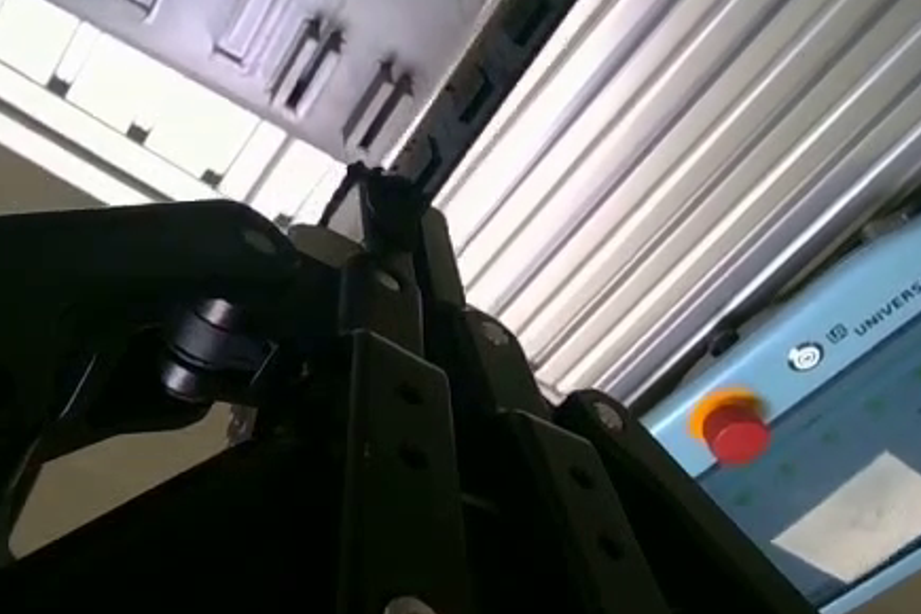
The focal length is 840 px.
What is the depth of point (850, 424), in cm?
43.3
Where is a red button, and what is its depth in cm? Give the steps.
Position in the image: (733, 428)
Opposite edges: (722, 408), (752, 461)
Size in pixels = √((752 - 722)² + (461 - 408)²) = 61 px
Physical size ≈ 3.0 cm
Depth = focal length · physical size / size in pixels = 840 · 3.0 / 61 = 41.3 cm
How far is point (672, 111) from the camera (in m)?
0.384
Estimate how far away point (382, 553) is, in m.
0.068
